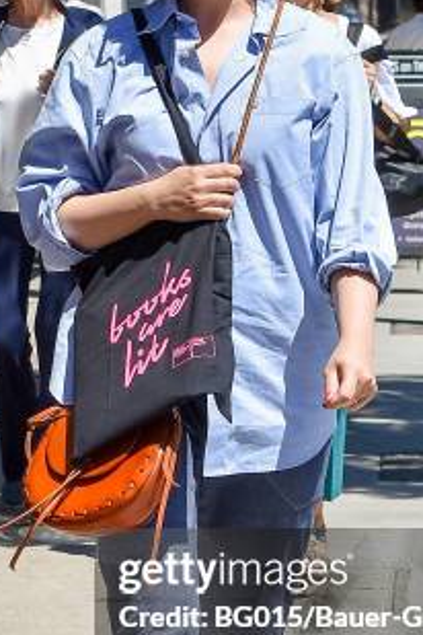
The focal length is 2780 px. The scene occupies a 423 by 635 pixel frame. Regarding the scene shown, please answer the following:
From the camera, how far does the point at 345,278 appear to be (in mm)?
4516

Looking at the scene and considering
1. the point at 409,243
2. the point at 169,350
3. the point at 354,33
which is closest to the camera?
the point at 169,350

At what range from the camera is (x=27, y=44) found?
29.4 ft

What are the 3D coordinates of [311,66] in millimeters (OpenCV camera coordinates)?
(165, -414, 4610)

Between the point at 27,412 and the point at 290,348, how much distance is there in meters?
4.60

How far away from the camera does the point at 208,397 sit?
4.56 meters

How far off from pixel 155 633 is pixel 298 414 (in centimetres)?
44

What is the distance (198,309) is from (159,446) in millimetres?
232

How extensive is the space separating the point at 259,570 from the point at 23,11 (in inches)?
182

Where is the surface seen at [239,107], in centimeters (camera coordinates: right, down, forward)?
(5, -34, 458)

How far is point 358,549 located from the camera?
28.0 ft

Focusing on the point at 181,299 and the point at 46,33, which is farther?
the point at 46,33

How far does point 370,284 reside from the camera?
14.8ft

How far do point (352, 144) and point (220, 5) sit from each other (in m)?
0.34

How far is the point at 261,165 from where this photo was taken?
455 centimetres

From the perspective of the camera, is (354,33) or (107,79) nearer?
(107,79)

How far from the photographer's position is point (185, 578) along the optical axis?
456 cm

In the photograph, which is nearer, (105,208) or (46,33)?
(105,208)

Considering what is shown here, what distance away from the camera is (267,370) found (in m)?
4.59

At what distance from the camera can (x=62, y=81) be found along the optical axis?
4.71 metres

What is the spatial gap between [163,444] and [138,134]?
20.4 inches

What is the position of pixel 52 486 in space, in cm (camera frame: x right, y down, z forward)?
(-26, 27, 451)

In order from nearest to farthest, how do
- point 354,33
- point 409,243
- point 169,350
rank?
point 169,350 → point 354,33 → point 409,243
